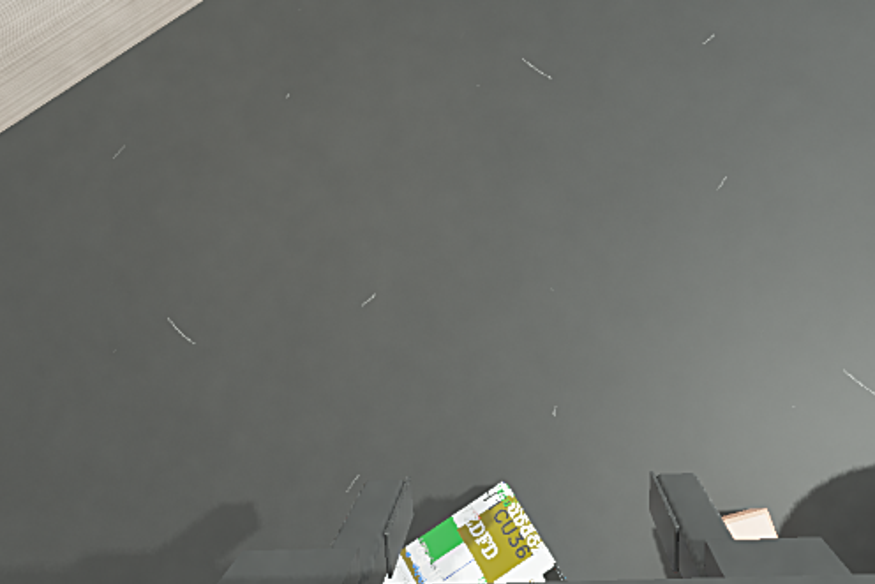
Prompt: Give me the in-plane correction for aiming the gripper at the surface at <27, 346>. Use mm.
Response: left by 222, then up by 1

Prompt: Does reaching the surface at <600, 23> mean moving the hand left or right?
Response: right

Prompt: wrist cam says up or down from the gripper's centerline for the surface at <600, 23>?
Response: up

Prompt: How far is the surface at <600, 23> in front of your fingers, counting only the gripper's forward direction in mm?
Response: 198

